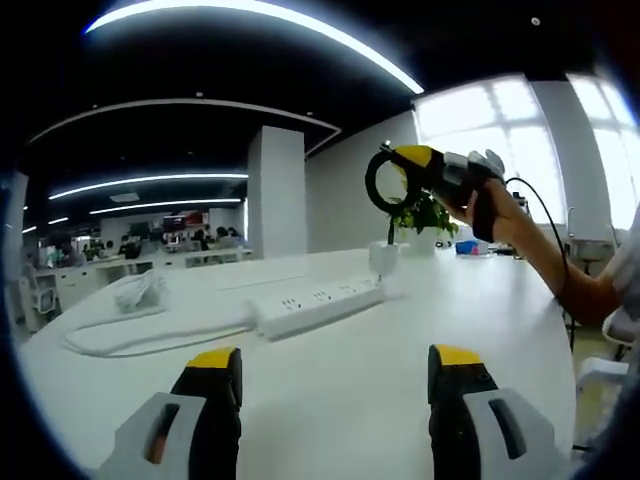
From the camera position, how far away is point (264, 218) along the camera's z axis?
2790mm

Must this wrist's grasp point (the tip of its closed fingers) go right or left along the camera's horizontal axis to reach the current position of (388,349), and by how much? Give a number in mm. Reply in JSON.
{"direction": "right", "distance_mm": 57}

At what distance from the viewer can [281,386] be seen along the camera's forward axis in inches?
5.03

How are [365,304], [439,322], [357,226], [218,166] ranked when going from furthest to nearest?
[218,166] → [357,226] → [365,304] → [439,322]

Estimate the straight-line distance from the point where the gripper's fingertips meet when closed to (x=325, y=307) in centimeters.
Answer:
13.2

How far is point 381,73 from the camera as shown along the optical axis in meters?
1.81

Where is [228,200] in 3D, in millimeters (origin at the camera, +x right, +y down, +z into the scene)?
(-2587, -1288, 4884)

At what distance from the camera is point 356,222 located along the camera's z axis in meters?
3.18

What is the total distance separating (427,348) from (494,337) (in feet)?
0.26

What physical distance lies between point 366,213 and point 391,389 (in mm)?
3016

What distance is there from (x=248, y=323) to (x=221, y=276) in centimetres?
41.3

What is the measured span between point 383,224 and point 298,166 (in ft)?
5.10

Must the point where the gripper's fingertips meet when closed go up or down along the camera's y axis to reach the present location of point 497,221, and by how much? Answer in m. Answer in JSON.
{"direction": "up", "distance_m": 0.089}

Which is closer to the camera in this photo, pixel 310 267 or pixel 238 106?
pixel 310 267

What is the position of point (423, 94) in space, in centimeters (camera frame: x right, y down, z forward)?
(120.8, -201.1, 197.4)

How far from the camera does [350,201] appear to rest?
3251 millimetres

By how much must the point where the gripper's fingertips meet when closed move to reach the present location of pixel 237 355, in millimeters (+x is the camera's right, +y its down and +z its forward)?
(-47, 6, -28)

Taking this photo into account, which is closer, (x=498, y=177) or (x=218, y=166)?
(x=498, y=177)

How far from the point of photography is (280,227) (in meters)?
2.94

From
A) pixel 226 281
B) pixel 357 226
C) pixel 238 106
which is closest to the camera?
pixel 226 281

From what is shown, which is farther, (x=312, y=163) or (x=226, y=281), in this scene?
(x=312, y=163)

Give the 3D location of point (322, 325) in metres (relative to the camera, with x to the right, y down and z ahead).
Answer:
(-0.008, 0.087, 0.237)

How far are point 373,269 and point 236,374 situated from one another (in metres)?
0.25

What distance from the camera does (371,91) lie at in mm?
2180

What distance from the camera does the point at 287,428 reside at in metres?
0.09

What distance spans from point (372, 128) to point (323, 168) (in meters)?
1.24

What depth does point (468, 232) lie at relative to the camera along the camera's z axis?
0.93 meters
